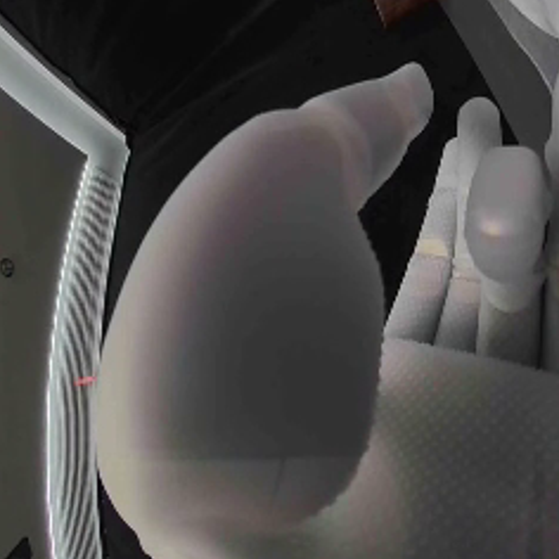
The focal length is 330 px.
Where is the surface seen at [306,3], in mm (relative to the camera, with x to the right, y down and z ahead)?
(66, -824, 1021)

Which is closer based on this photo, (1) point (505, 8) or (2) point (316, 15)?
(1) point (505, 8)

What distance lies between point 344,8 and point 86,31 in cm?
118.6

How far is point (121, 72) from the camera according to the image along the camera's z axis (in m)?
1.386

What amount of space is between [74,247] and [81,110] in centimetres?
54.7

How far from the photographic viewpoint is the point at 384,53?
0.816m

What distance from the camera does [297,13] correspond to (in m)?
1.040

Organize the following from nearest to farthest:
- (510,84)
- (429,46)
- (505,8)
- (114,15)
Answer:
(505,8) < (510,84) < (429,46) < (114,15)

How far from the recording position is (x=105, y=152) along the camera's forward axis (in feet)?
5.119

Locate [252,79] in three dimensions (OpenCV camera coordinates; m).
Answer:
(-0.123, -0.587, 1.110)

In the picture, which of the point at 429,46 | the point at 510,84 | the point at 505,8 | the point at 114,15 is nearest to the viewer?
the point at 505,8

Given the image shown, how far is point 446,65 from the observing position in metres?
0.699

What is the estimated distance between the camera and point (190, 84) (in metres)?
1.350

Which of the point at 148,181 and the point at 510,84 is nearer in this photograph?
the point at 510,84

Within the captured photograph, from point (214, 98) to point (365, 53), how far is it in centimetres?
65.5

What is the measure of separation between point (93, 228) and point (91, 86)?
0.579 meters

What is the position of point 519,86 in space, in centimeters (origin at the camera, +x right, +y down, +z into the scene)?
(24.4, -15.3, 23.8)

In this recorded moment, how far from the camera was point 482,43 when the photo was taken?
0.972 feet

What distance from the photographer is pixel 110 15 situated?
1.148 meters

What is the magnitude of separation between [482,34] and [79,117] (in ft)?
5.788

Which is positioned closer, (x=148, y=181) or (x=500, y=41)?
(x=500, y=41)

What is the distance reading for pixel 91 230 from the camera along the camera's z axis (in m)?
1.496

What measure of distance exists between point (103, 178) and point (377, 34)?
144.3 centimetres
